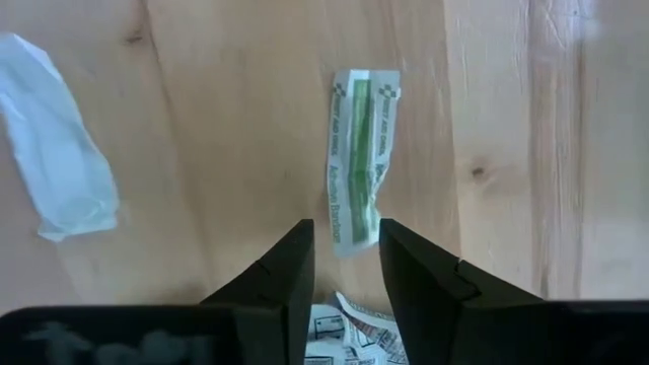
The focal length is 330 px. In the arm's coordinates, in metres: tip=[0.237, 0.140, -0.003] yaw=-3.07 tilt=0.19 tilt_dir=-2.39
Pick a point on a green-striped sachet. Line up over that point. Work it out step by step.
Green-striped sachet: pixel (357, 160)
Spot straight below the gripper: (351, 228)
Error right in the image ≈ 0.002 m
Error up in the image ≈ 0.024 m
Image right, in the arm's axes = (cos(yaw), sin(yaw)) = (cos(-3.07), sin(-3.07)) = (-0.997, -0.072)
Image up, in the arm's axes = (-sin(yaw), cos(yaw)) = (0.072, -0.997)
Move = error right × image right + error up × image up = 0.002 × (-0.997, -0.072) + 0.024 × (0.072, -0.997) = (0.000, -0.024) m
New position = tip + move = (0.237, 0.140) + (0.000, -0.024) = (0.237, 0.116) m
Length of the move = √(0.000² + (-0.024)²) = 0.024 m
Lined up to begin with (within 0.02 m)? 0.024 ≥ 0.02, so no
